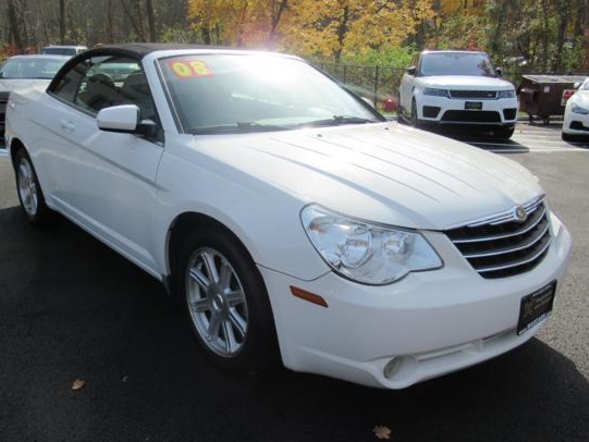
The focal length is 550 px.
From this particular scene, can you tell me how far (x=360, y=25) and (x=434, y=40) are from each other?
42.7 feet

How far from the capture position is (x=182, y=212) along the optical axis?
2.69 metres

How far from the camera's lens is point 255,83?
3422mm

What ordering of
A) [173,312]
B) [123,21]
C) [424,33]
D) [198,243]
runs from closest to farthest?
[198,243] → [173,312] → [424,33] → [123,21]

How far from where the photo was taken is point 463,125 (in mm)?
10643

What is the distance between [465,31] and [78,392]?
3166 centimetres

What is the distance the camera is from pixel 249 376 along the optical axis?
8.39 ft

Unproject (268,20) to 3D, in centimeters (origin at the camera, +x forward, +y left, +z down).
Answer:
(1592, 76, -584)

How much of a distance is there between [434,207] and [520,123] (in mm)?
14266

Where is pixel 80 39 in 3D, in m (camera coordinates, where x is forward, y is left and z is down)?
(48.09, 18.97, -16.03)

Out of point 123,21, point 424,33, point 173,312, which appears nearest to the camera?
point 173,312

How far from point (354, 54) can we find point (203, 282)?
21.8 metres

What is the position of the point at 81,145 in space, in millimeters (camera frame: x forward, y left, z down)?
(3697, 1451, -515)

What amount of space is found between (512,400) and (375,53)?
21771 millimetres

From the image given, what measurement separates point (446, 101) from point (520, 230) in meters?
8.37

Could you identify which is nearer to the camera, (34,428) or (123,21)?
(34,428)

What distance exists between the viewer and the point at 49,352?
294 cm

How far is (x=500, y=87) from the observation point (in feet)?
33.9

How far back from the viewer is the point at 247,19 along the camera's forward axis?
15393 millimetres

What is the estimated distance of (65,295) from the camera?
362 centimetres

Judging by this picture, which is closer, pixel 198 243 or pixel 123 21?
pixel 198 243

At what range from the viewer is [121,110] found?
2.95m
